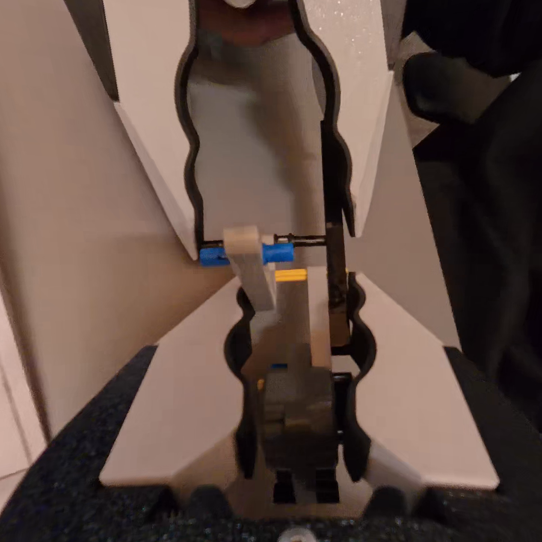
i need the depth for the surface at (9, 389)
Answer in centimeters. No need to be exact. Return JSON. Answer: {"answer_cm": 12}
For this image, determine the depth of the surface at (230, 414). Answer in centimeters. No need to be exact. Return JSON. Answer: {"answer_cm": 7}
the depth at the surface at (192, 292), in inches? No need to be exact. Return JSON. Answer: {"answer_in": 7}
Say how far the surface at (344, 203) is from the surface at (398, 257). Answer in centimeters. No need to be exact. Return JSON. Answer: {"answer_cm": 12}
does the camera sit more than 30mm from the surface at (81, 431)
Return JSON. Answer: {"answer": true}
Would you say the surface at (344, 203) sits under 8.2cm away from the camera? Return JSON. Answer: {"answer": false}
